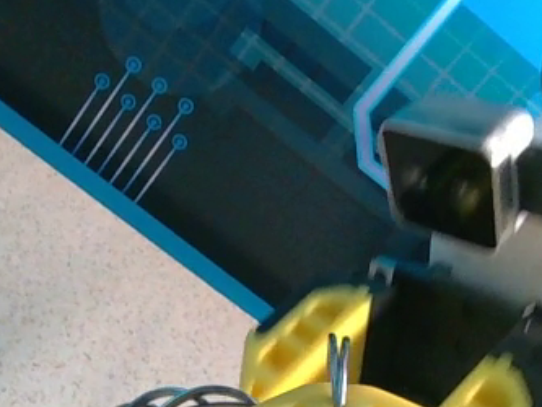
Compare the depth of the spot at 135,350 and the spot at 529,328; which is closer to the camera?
the spot at 529,328

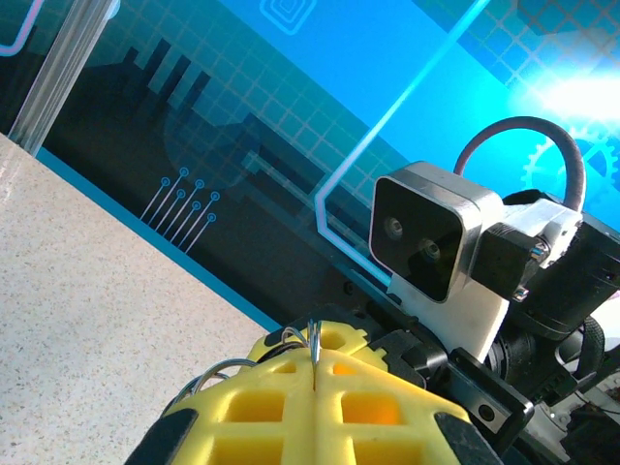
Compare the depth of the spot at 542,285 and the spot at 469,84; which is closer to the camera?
the spot at 542,285

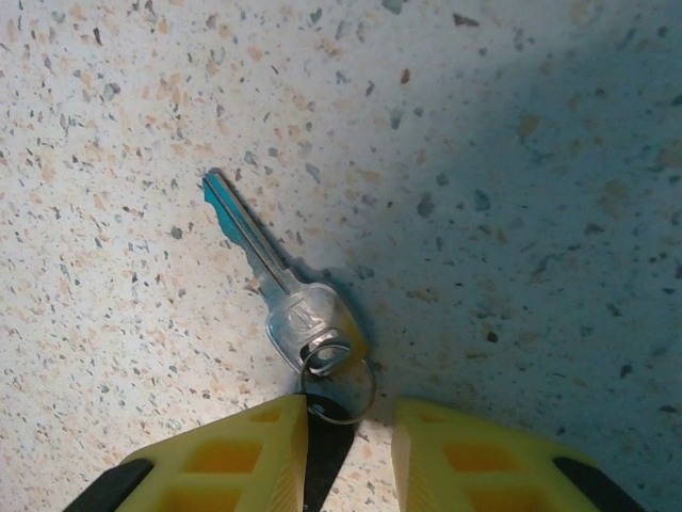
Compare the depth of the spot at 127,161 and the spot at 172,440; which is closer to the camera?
the spot at 172,440

